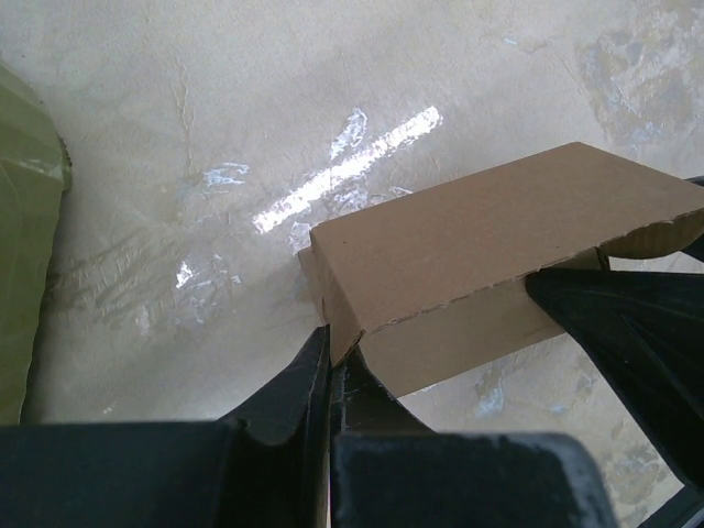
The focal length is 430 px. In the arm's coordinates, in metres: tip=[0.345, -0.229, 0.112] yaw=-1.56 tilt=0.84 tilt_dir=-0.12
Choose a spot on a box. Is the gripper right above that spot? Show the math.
Box: pixel (416, 275)
Where the gripper would land: (316, 308)
Error right in the image ≈ 0.018 m
Error up in the image ≈ 0.023 m
Image right, in the arm's axes = (cos(yaw), sin(yaw)) = (cos(-1.56), sin(-1.56)) = (0.011, -1.000)
Image up, in the arm's axes = (-sin(yaw), cos(yaw)) = (1.000, 0.011)
Move = error right · image right + error up · image up = 0.018 · (0.011, -1.000) + 0.023 · (1.000, 0.011) = (0.023, -0.018) m
New position = tip + move = (0.345, -0.229) + (0.023, -0.018) = (0.368, -0.247) m
Length of the move = √(0.023² + (-0.018)²) = 0.029 m
Lined up (within 0.02 m)? 0.029 ≥ 0.02, so no
